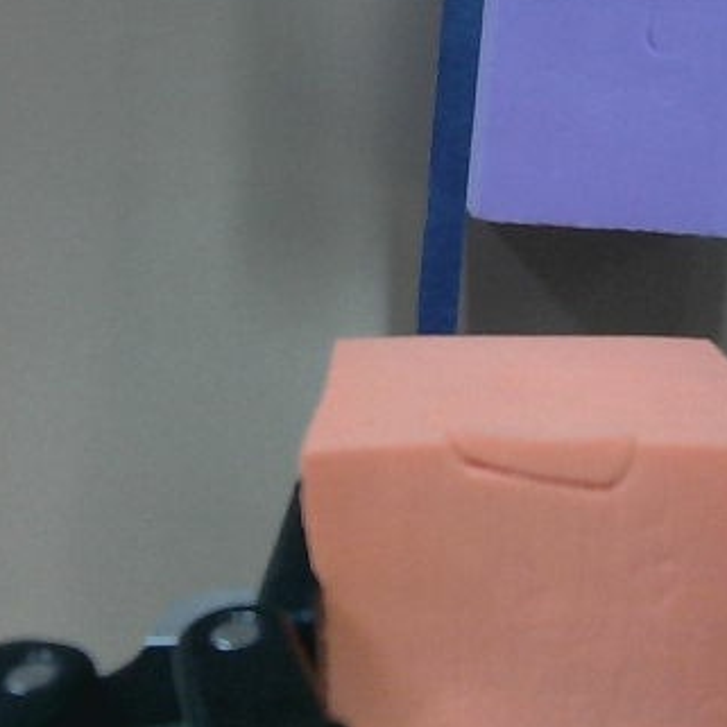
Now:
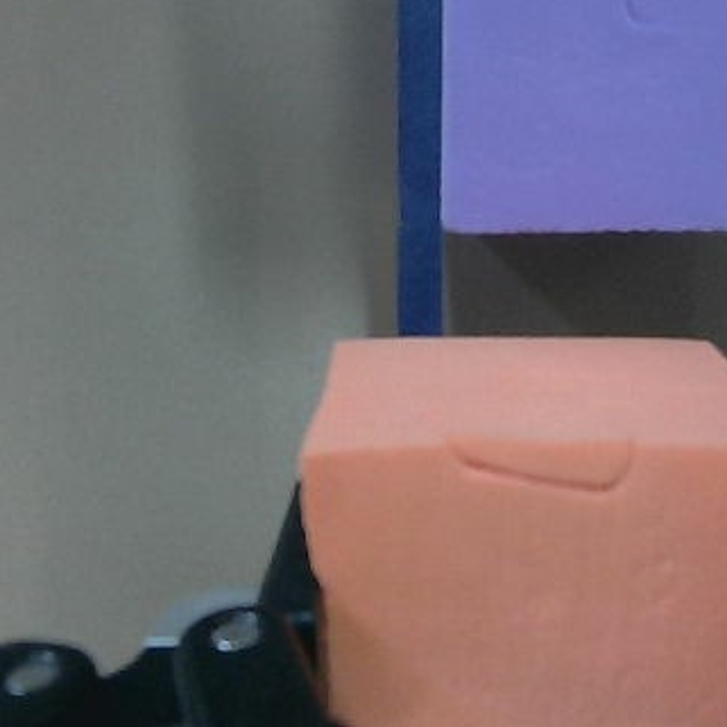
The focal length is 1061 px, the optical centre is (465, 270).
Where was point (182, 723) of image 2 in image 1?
on the gripper
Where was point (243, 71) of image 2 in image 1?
[298, 70]
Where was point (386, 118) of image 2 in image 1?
[422, 123]
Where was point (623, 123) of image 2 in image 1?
[637, 137]
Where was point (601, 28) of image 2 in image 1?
[624, 53]
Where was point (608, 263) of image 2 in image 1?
[611, 268]
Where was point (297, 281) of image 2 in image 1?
[331, 263]
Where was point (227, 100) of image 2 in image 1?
[281, 96]
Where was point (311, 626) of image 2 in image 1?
on the gripper
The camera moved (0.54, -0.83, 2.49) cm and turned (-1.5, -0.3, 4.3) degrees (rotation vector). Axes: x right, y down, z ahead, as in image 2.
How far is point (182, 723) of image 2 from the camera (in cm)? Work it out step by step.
In image 1: it moves with the camera, so can't triangulate
Depth by eye ≈ 9.6 cm
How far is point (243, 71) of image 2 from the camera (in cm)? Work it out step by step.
In image 1: (298, 70)
Lens distortion: small
Corrected for the turn = (298, 70) rotated by (1.5, 0.3, -4.3) degrees = (287, 54)
Parallax in x = 287 - 243 = 44 px
Pixels from centre = 287 - 465 = -178 px
Depth = (focal length × move right - pixels from centre × move ahead) / parallax = (1061 × 0.54 - (-178) × 2.49) / 44 = (572.94 - (-443.22)) / 44 = 1016.16 / 44 = 23.1 cm
